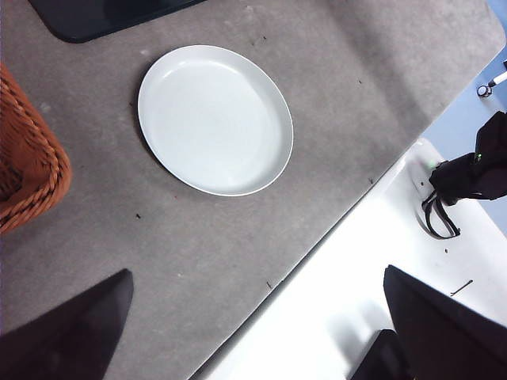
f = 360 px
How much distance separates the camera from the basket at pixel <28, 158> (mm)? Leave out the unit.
296
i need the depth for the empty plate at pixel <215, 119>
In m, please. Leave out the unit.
0.43
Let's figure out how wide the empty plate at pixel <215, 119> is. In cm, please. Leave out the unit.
19
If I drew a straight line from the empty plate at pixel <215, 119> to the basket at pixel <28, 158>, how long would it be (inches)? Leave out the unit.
8
